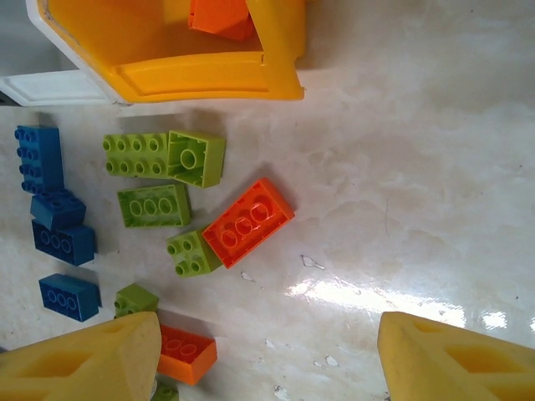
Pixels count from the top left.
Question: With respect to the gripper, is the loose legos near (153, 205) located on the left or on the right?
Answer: left

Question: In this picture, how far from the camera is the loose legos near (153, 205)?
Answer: about 10.1 inches

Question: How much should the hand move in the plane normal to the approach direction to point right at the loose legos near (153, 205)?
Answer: 3.5 inches to the left, 1.6 inches down

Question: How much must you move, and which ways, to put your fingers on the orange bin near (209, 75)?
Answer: 1.2 inches to the left, 2.3 inches up, 4.5 inches forward

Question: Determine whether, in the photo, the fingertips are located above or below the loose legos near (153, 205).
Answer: below

